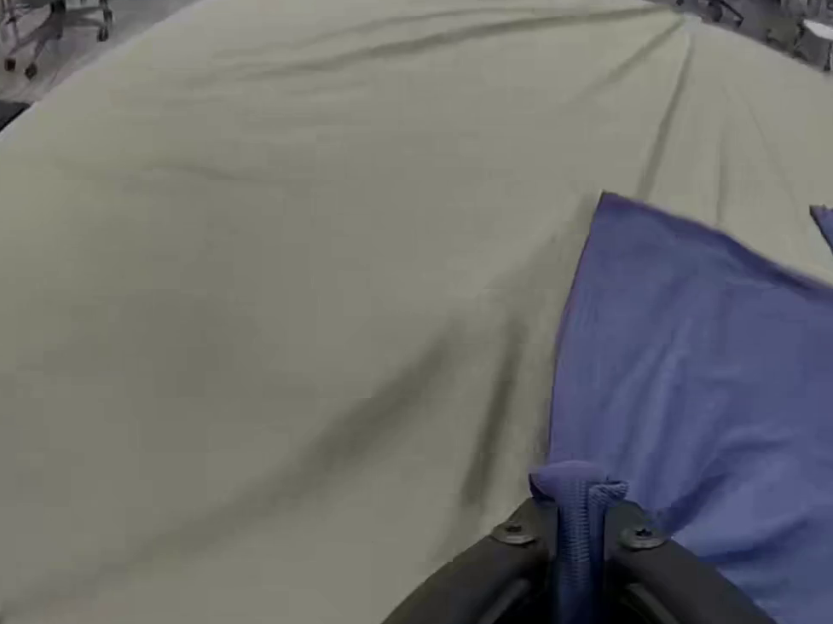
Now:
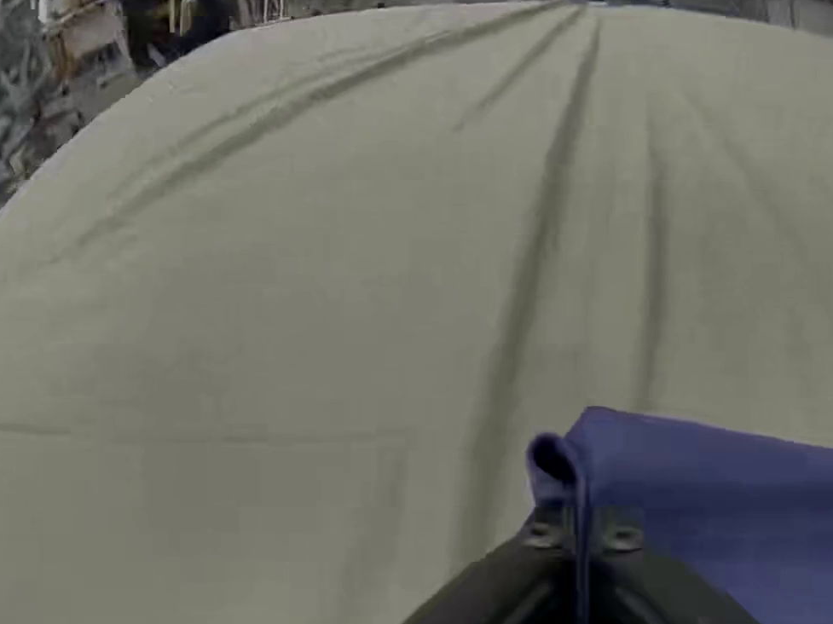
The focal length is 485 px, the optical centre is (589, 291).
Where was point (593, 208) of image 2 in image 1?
[687, 166]
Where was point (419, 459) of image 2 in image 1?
[591, 255]
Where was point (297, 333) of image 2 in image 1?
[511, 176]
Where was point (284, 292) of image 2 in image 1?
[496, 152]
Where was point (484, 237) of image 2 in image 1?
[623, 161]
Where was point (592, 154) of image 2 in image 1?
[688, 135]
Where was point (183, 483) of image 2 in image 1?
[433, 234]
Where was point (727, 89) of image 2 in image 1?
[781, 120]
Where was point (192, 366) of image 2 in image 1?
[432, 174]
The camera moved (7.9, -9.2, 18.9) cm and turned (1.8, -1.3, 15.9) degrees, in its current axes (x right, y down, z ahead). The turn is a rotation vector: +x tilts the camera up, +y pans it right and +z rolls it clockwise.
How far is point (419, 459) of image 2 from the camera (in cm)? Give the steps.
Match in image 1: (591, 255)
Lens distortion: too large to triangulate
Depth ≈ 19.8 cm
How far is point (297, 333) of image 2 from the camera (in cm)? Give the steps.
Match in image 1: (511, 176)
Lens distortion: too large to triangulate
Depth ≈ 24.0 cm
